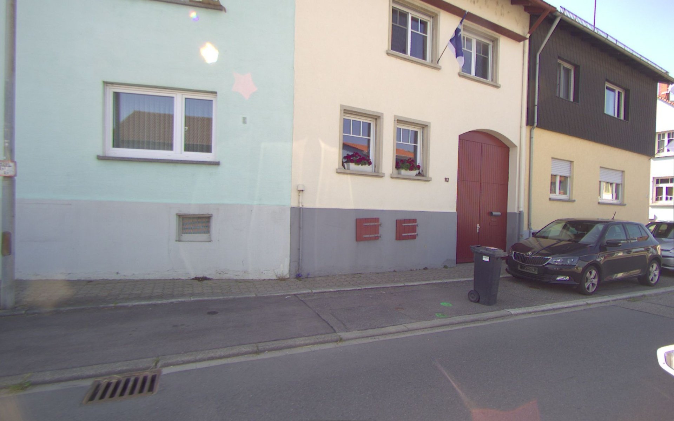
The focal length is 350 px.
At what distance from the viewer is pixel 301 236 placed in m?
7.16

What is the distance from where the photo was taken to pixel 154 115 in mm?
6849

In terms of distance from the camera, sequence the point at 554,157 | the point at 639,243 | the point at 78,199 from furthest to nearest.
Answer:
1. the point at 554,157
2. the point at 639,243
3. the point at 78,199

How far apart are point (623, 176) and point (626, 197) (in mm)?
915

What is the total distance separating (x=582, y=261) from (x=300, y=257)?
5.66 meters

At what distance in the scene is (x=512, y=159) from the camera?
10.7 m

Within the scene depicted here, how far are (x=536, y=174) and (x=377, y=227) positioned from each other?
652 cm

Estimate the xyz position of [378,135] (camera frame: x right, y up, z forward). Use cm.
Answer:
(92, 174, 805)

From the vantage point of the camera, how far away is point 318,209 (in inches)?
287

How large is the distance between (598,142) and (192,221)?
14697 mm

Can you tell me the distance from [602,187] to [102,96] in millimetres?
16980

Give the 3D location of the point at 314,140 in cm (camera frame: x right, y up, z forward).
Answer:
(-53, 146, 727)

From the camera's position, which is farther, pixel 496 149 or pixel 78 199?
pixel 496 149

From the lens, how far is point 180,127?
21.8 ft

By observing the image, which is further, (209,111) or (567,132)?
(567,132)

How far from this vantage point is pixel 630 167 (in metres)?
14.9

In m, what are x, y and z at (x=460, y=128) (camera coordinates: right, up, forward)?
(3.41, 2.30, 9.79)

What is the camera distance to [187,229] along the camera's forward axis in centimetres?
670

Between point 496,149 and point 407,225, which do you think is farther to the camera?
point 496,149

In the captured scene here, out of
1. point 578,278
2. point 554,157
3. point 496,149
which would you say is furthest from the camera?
point 554,157

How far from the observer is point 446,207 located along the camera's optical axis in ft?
30.3

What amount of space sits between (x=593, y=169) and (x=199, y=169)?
14032 mm

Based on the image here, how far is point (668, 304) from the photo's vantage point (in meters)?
6.11
